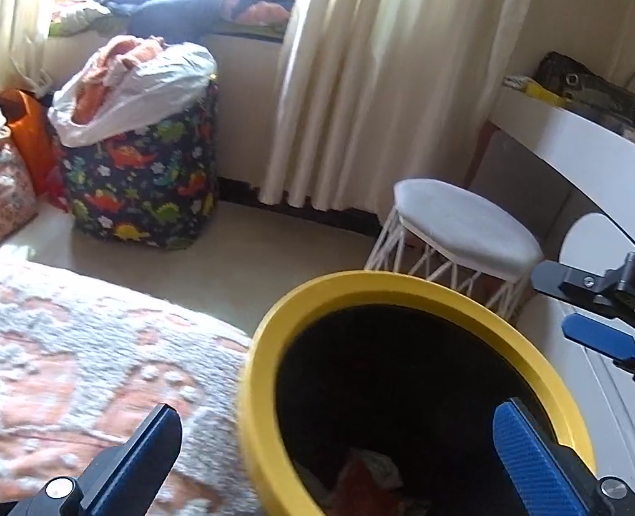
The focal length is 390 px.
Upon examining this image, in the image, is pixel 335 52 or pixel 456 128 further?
pixel 456 128

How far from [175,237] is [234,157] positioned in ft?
1.273

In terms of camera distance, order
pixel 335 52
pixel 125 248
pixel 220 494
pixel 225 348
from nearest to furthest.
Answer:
pixel 220 494 → pixel 225 348 → pixel 335 52 → pixel 125 248

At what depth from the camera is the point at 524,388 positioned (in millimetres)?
291

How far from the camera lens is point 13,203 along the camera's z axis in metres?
1.018

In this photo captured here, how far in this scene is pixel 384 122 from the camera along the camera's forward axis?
1.186 metres

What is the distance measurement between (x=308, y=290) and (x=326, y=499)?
0.690ft

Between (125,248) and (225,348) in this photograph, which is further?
(125,248)

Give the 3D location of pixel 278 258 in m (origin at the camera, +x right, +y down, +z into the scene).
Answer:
(-0.125, 0.000, 1.249)

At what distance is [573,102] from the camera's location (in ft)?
2.913

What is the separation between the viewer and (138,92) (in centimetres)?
83.9

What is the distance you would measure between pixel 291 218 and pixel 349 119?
46.2 centimetres

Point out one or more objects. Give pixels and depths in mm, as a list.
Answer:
- dinosaur-print hamper (145, 169): 955 mm
- white stool (458, 225): 704 mm
- white dressing table (602, 157): 564 mm

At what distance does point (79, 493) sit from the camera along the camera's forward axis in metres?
0.058

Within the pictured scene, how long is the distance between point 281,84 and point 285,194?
1.296 feet

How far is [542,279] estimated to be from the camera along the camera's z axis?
0.588 feet

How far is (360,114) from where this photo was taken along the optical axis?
1.141 metres

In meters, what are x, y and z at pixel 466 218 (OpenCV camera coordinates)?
(0.300, -0.085, 0.741)
